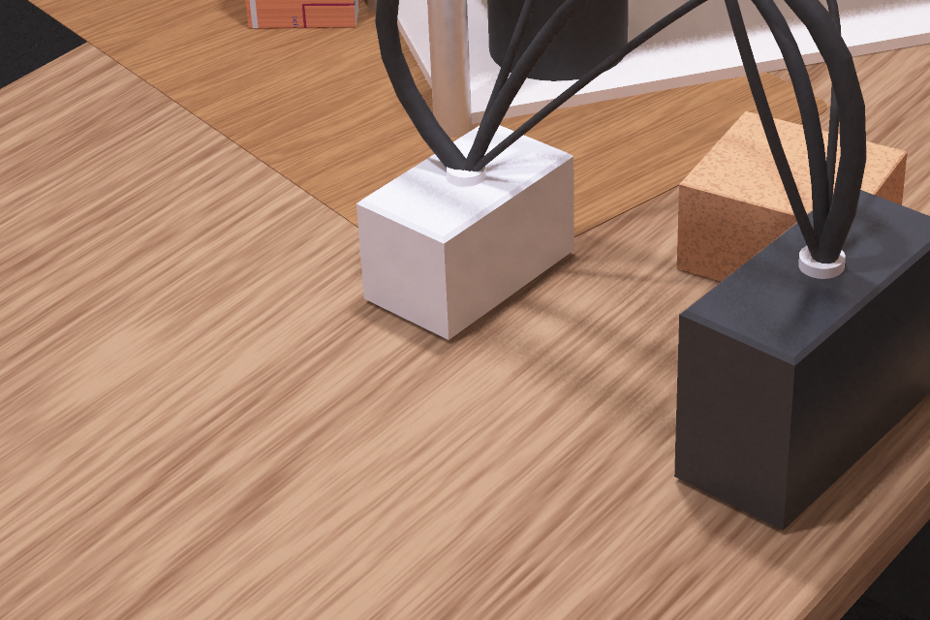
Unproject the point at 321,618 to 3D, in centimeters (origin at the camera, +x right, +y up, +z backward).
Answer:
(-5.7, -12.3, -83.3)

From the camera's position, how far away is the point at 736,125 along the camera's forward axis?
3.384 ft

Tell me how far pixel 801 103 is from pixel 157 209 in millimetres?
388

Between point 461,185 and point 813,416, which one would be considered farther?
point 461,185

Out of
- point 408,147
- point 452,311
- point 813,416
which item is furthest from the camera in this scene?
point 408,147

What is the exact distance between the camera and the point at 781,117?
3.714 feet

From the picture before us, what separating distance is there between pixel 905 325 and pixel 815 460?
72 mm

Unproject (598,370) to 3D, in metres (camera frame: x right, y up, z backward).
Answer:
(0.061, -0.028, -0.957)

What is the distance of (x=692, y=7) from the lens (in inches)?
34.66

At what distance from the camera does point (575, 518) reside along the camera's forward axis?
0.875 metres

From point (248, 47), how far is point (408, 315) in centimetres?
29.5

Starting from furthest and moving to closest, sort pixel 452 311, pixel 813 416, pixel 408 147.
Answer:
1. pixel 408 147
2. pixel 452 311
3. pixel 813 416

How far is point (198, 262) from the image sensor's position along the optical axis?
1041 millimetres

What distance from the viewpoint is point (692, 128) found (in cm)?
112.6

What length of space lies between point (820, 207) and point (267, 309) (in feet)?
0.956

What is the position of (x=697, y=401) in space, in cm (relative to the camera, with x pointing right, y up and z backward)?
(9.6, -3.8, -85.8)

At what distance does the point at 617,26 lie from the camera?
1.158 m

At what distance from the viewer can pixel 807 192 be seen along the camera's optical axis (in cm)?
98.0

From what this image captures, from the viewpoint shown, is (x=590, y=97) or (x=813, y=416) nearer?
(x=813, y=416)

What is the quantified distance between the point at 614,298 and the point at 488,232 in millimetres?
76

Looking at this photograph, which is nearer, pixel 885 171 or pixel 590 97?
pixel 885 171

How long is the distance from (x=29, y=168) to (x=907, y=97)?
0.479 metres

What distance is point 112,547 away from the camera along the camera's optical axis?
2.858 feet
